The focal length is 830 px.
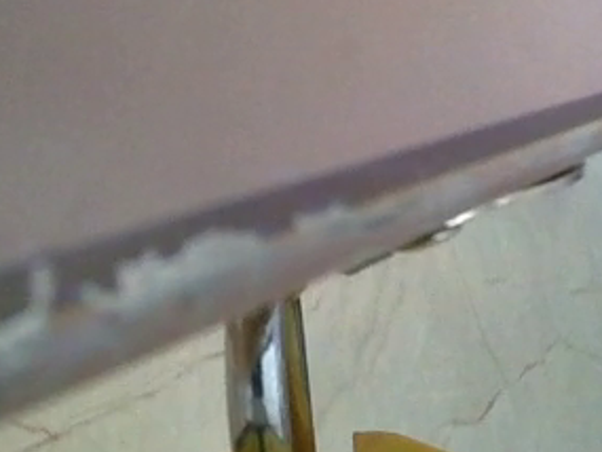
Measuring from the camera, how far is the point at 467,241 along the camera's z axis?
20.7cm

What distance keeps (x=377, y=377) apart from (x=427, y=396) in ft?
0.066

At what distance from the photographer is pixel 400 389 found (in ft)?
0.597

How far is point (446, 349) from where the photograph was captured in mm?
197

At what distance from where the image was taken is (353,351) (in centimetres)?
17.0

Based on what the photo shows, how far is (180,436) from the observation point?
135mm

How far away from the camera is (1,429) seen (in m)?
0.111

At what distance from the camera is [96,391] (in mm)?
122

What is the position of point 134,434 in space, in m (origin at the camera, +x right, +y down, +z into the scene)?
(-0.025, 0.031, 0.128)

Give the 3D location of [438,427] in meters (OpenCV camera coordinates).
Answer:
(0.032, 0.046, 0.193)

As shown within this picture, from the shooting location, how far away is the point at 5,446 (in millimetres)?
111

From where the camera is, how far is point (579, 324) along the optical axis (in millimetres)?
258

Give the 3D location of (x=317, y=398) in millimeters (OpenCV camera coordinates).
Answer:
(3, 33, 161)
